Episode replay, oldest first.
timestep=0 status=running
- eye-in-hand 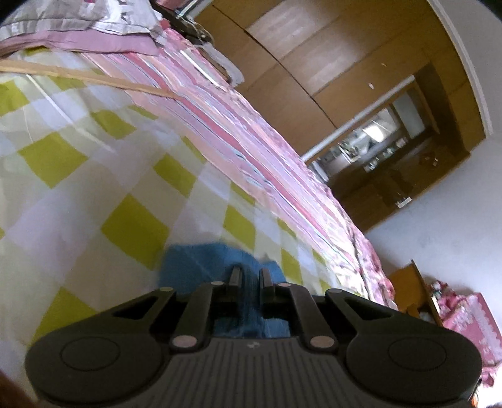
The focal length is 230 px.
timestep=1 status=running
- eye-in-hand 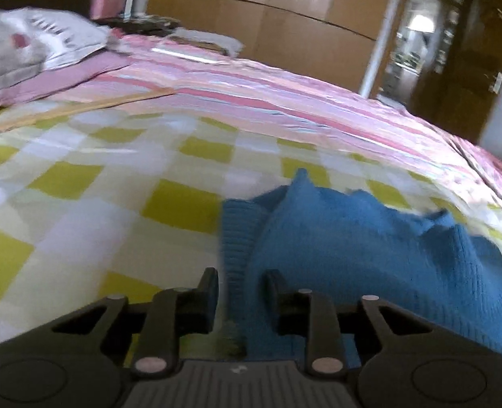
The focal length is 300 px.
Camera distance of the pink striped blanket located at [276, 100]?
Approximately 0.62 m

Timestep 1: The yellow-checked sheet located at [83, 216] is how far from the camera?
Approximately 0.19 m

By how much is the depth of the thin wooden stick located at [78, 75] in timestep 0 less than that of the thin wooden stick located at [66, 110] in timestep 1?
0.13 m

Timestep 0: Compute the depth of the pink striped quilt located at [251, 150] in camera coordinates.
Approximately 0.59 m

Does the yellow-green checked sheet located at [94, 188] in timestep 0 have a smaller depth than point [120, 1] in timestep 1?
Yes

